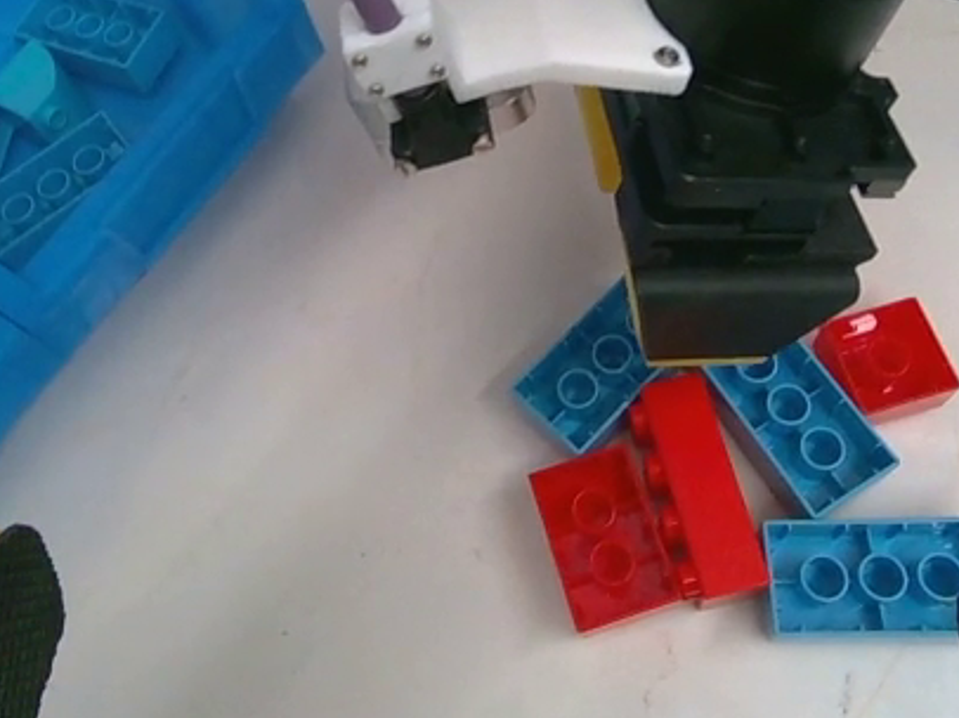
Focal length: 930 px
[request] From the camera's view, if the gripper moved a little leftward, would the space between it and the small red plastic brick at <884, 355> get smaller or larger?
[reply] larger
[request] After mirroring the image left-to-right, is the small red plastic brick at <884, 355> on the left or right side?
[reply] left
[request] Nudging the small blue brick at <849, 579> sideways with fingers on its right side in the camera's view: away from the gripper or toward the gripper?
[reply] toward the gripper
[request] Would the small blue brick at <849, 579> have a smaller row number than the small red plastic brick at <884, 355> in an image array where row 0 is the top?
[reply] no
